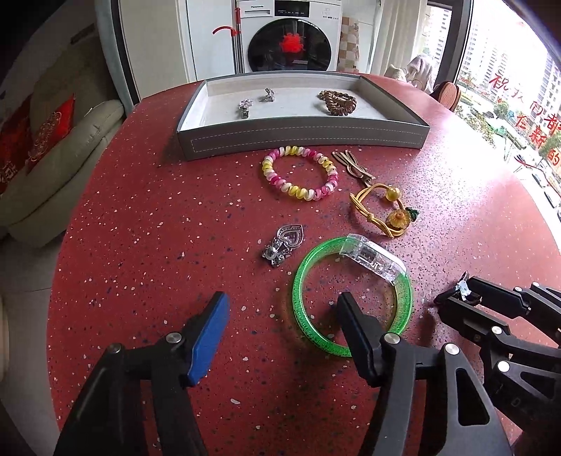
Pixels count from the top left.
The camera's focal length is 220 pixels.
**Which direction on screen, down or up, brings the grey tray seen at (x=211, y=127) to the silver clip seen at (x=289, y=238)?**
Down

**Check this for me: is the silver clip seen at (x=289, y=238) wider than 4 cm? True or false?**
False

